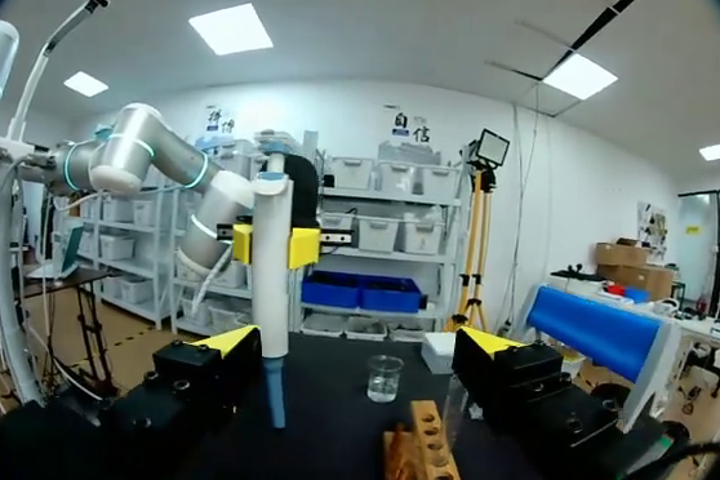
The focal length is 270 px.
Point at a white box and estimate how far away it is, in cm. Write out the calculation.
Position in the image: (350, 170)
Opposite edges: (331, 172), (370, 174)
Apparent size = √((370 - 331)² + (174 - 172)²) = 39 px
Physical size ≈ 27.8 cm
Depth = focal length · physical size / apparent size = 270 · 27.8 / 39 = 192.5 cm
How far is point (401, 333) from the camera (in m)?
2.058
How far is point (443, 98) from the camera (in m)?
2.434
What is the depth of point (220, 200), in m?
0.383
